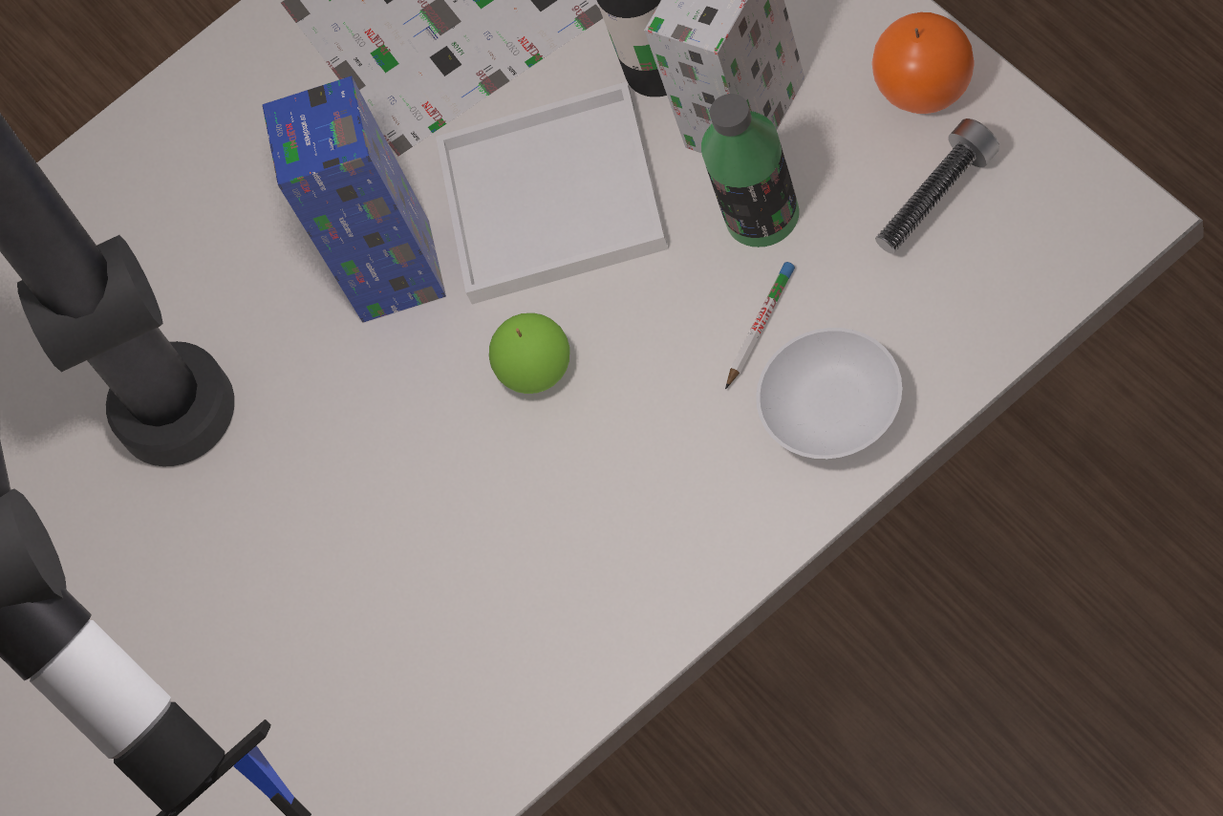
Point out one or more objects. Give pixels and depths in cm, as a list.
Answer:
- tray (550,193): 219.1 cm
- bottle (749,173): 203.3 cm

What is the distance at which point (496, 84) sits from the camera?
2256 millimetres

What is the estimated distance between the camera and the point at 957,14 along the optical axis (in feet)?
10.031

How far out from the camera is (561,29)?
2267mm

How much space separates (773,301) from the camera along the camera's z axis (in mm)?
2095

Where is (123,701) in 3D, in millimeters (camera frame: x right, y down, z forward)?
(-310, 187, 1684)

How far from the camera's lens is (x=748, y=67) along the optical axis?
207.6cm

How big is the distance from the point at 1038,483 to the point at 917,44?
79.8cm

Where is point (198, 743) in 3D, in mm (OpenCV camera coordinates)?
(-265, 216, 1702)

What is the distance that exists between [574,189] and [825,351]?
271 mm

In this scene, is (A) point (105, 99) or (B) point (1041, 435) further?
(A) point (105, 99)

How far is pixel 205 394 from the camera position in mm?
2136

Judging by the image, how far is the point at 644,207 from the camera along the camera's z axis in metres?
2.165

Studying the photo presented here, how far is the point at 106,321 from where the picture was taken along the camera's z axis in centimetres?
198.0

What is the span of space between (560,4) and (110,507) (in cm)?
57.5

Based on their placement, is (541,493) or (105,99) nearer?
(541,493)

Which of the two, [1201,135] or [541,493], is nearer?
[541,493]

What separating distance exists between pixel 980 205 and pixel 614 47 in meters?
0.329
